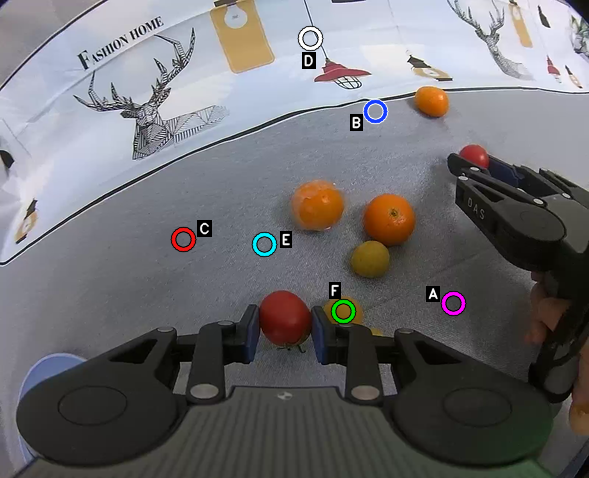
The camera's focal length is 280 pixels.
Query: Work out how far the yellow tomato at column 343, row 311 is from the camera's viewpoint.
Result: 16.1 centimeters
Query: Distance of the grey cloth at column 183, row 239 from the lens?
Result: 21.4 centimeters
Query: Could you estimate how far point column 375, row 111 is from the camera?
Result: 25.6 centimeters
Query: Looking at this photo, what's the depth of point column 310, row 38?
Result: 29.5 centimeters
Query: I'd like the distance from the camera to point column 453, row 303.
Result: 16.7 centimeters
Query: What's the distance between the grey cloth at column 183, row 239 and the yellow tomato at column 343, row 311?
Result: 13.8 centimeters
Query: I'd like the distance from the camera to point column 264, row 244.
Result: 20.5 centimeters
